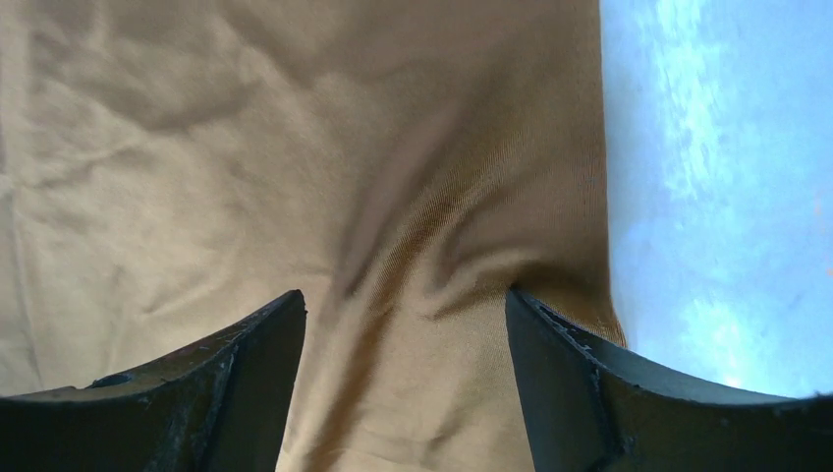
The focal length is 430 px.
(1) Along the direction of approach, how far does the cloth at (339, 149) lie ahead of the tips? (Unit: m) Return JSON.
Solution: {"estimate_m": 0.034}
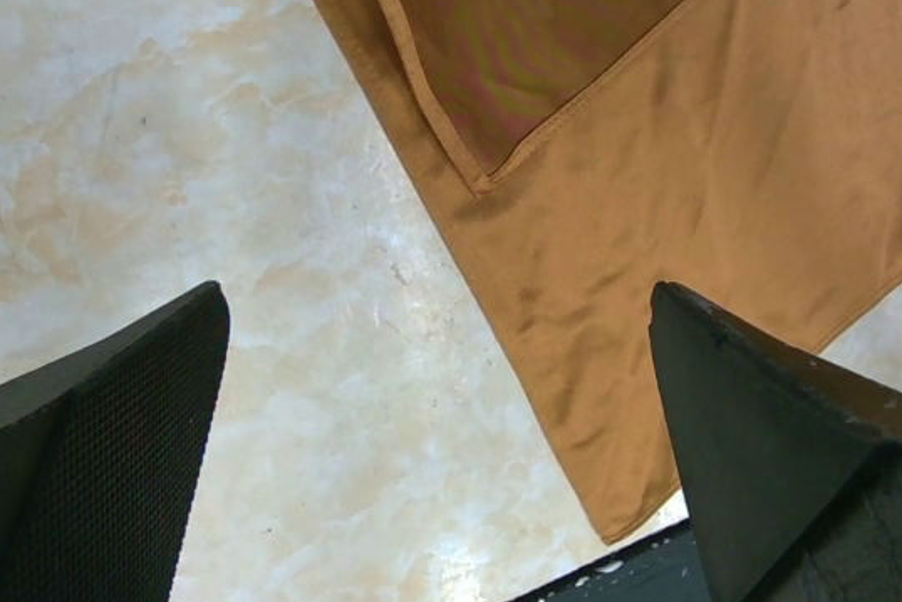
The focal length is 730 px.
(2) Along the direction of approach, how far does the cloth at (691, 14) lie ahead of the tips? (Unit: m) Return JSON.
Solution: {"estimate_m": 0.218}
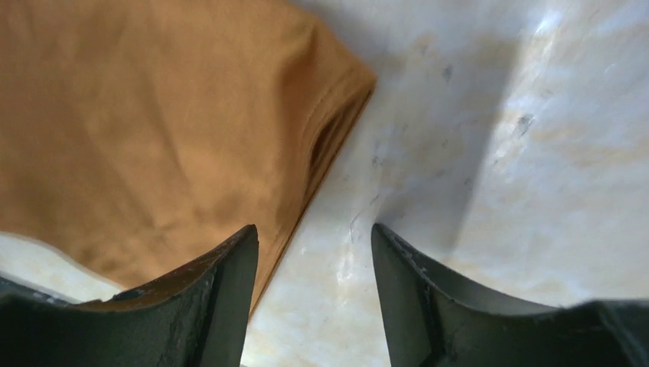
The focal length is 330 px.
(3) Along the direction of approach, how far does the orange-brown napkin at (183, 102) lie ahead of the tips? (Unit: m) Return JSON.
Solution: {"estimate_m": 0.041}
